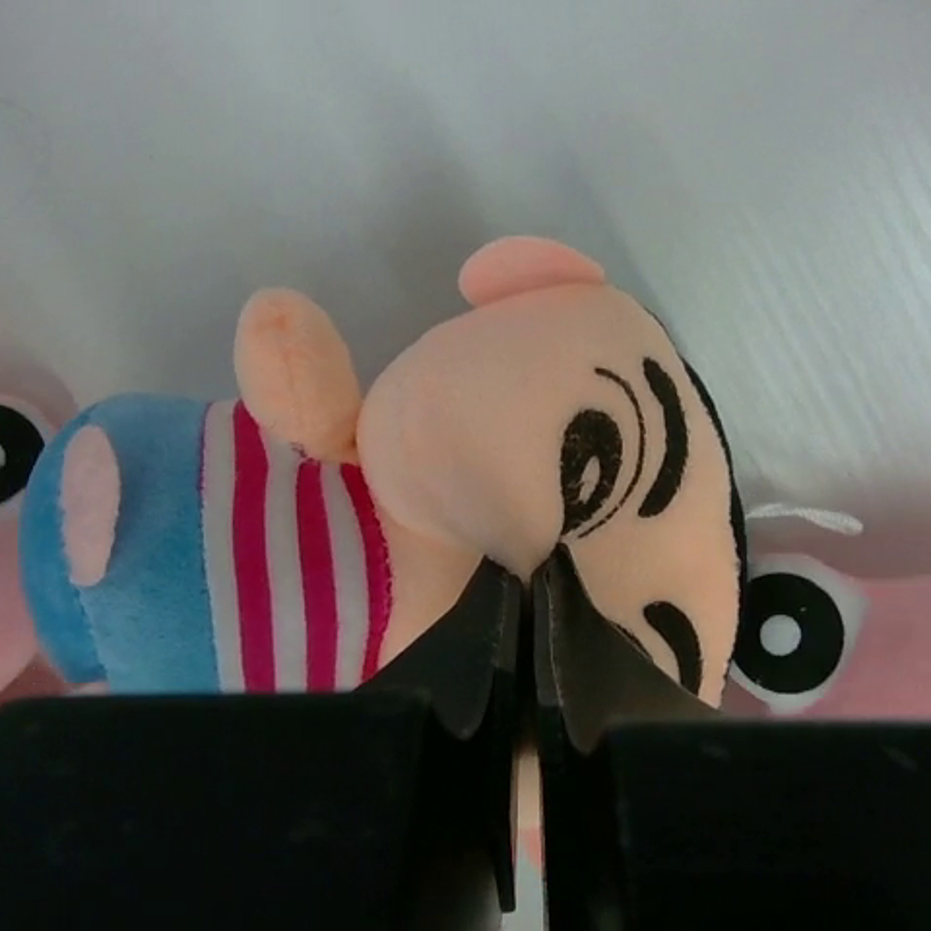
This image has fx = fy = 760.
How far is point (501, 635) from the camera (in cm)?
9.6
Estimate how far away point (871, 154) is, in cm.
19.2
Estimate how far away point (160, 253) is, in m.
0.220
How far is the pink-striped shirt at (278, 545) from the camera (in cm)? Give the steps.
True size ≈ 3.4 cm
Opposite edges: (205, 548), (385, 543)
Size in the image = sqrt((385 - 205)^2 + (548 - 543)^2) = 180 px
Depth = focal length * true size / size in the image = 760 * 3.4 / 180 = 14.4 cm
